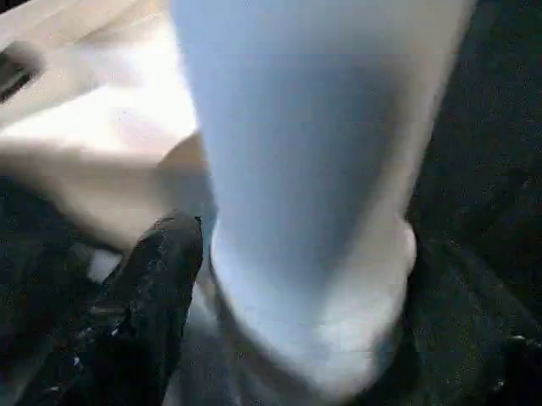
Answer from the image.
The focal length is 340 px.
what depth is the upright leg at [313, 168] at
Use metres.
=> 0.054 meters
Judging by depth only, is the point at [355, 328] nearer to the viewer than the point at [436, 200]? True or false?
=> true
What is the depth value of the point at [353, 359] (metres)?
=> 0.080 meters
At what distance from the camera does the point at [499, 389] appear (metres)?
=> 0.056 meters
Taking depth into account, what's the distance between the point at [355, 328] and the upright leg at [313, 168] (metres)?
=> 0.045 meters
